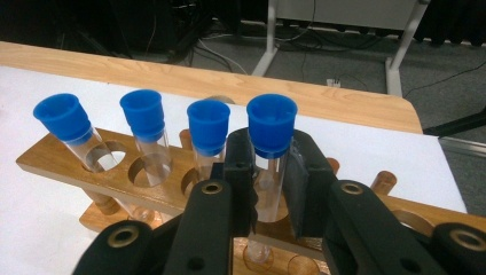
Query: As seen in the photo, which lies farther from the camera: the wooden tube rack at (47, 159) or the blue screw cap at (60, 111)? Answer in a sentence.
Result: That would be the wooden tube rack.
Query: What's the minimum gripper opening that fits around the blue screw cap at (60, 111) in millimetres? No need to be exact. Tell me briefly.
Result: Roughly 16 mm.
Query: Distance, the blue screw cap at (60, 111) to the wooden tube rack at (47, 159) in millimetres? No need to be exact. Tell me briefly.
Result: About 48 mm, straight-line.
